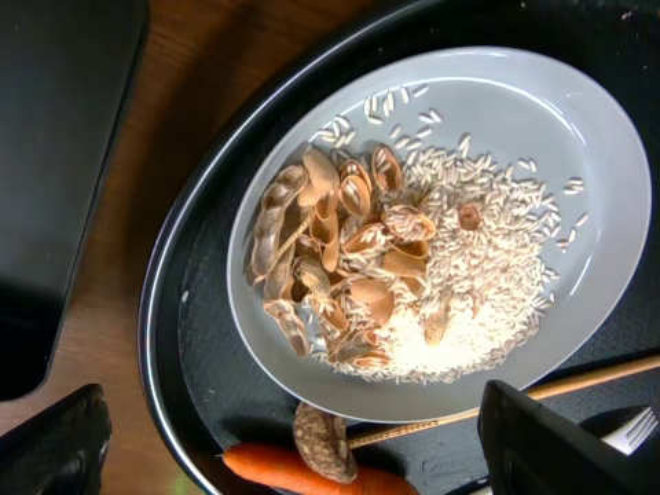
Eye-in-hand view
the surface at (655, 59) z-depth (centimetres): 19.4
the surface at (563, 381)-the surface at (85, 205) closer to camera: surface at (85, 205)
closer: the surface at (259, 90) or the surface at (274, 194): surface at (259, 90)
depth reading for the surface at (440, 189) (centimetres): 19.8
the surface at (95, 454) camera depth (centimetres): 8.6
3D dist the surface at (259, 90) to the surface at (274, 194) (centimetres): 4.4
